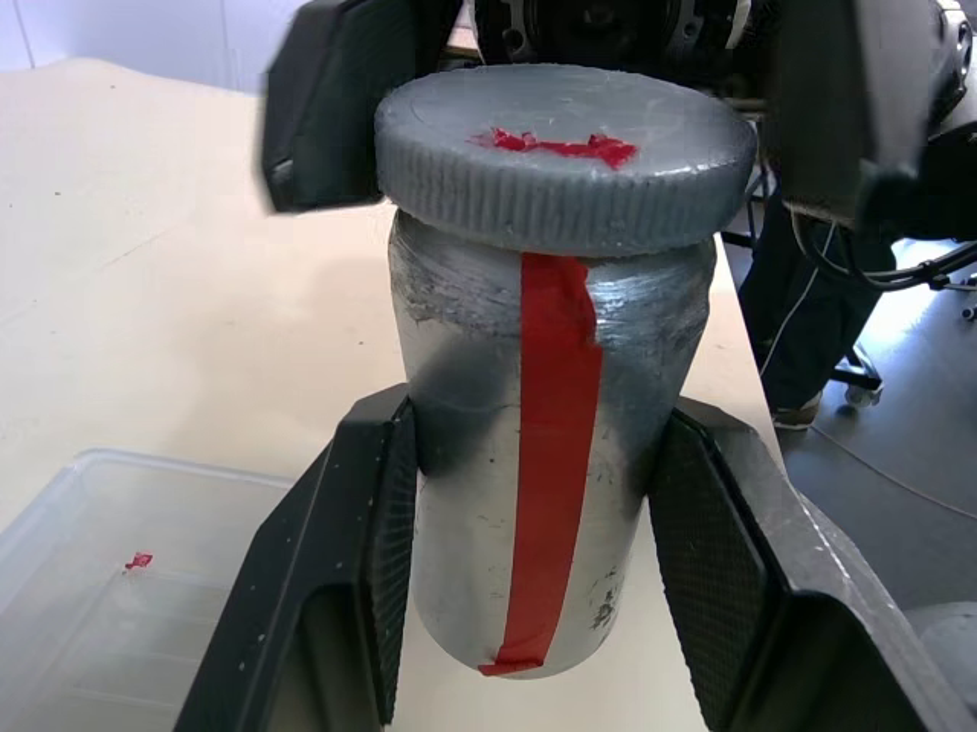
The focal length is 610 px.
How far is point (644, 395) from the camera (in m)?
0.074
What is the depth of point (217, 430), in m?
0.237
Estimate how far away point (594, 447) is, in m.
0.076
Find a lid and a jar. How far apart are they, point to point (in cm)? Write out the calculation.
Lid: pixel (565, 153), depth ≈ 6.2 cm
Jar: pixel (542, 458), depth ≈ 7.6 cm
Gap across the image ≈ 3.4 cm
Depth gap = 7.6 - 6.2 = 1.4 cm
Total distance = √(gap across the image² + depth gap²) = √(3.4² + 1.4²) = 3.7 cm
